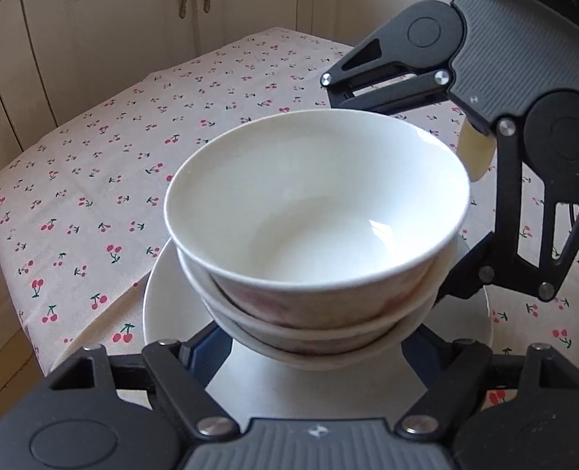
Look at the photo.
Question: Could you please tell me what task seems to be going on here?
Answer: The gripper seems to be picking up or setting down some stacked bowls on a plate.

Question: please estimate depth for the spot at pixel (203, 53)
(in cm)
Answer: 75.5 cm.

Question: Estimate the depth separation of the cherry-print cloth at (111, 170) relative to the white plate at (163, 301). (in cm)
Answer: About 13.4 cm.

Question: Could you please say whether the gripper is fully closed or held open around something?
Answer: The gripper is held partly open, with its jaws around the crockery.

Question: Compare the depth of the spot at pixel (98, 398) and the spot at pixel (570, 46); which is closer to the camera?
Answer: The spot at pixel (98, 398) is closer.

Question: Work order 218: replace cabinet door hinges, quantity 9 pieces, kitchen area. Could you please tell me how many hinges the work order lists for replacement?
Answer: The work order lists 9 pieces.

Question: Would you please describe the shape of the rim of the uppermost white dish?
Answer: Its rim is round.

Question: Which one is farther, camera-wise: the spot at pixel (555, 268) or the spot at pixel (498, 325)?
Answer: It's the spot at pixel (498, 325).

